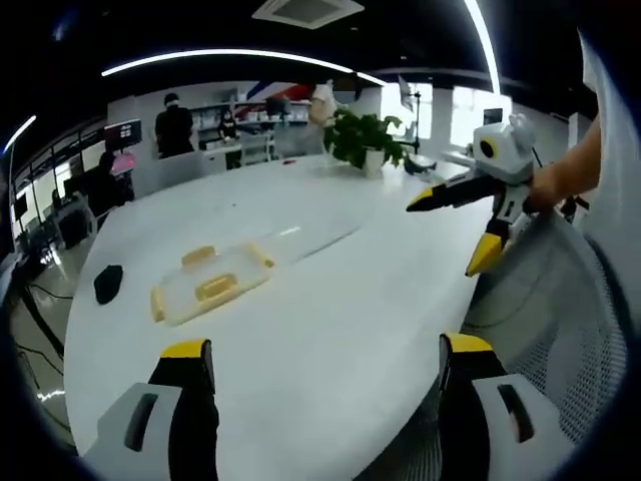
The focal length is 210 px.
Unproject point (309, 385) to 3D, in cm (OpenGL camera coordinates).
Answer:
(-1.5, -13.5, -16.7)

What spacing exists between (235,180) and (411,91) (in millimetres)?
2238

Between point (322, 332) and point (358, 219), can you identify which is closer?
point (322, 332)

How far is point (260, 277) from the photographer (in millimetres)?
301

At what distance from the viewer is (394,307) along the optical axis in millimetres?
254

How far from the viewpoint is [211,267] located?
31.9 cm

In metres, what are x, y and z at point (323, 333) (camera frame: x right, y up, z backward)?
(-0.003, -0.102, -0.222)

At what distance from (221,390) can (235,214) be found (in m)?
0.436

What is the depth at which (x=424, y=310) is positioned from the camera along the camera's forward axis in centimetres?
24.6

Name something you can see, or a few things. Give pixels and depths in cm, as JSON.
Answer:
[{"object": "container", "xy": [207, 288], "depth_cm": 23.3}, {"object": "white table", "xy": [331, 311], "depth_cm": 25.1}]

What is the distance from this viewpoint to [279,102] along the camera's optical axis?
3483 millimetres

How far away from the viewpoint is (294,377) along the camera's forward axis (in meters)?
0.174

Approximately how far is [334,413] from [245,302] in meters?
0.177

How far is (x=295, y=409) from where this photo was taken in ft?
0.472

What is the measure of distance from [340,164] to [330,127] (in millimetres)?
301

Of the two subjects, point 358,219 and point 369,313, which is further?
point 358,219

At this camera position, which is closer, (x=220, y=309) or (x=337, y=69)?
(x=220, y=309)

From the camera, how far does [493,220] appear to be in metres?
0.183
